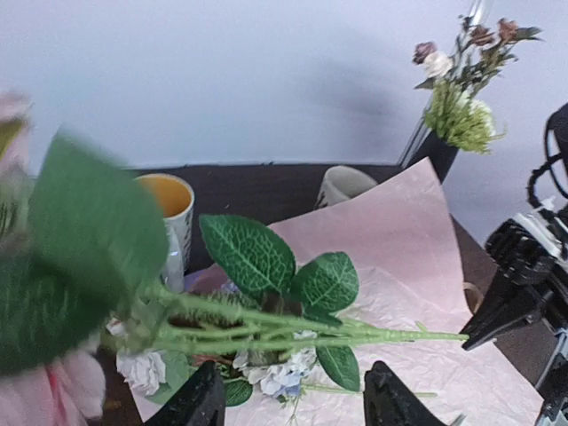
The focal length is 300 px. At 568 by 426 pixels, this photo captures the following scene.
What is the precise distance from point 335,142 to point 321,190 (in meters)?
0.37

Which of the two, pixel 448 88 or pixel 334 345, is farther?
pixel 448 88

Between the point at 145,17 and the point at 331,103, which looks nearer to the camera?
the point at 145,17

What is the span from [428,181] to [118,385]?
1.542 ft

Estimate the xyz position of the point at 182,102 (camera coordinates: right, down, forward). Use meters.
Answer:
(-0.209, -0.228, 0.516)

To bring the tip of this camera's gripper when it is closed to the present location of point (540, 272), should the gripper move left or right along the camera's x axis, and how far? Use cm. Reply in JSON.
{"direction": "right", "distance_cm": 14.3}

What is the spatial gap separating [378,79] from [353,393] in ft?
2.25

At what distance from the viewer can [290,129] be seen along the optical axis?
26.40 inches

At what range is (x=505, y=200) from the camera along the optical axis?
0.67 meters

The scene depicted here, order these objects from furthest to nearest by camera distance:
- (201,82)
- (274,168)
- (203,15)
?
(274,168), (201,82), (203,15)

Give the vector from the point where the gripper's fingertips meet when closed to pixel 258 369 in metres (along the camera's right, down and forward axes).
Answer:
(-0.032, 0.087, 0.165)

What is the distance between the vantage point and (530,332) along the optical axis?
48.5 centimetres

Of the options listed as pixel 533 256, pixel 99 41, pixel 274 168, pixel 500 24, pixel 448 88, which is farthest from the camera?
pixel 274 168

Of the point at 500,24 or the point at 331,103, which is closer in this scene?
the point at 500,24

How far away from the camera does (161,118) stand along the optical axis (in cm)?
51.6

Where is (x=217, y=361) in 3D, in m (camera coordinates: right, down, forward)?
(-0.078, 0.148, 0.286)

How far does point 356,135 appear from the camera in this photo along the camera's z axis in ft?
2.54

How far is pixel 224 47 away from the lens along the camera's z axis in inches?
18.81

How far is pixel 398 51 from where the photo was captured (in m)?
0.64

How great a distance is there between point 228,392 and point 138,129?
48.5 cm

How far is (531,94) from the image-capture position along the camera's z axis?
55.0cm

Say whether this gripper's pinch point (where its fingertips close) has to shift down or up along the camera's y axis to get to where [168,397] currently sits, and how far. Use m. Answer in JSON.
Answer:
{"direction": "down", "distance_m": 0.126}

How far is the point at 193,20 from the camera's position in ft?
1.37

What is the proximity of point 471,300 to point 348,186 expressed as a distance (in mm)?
349

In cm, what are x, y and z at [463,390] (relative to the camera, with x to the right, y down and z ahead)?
(26.0, 25.6, 35.0)

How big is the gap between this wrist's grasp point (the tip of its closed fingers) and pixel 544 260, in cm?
14.5

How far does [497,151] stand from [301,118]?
0.54m
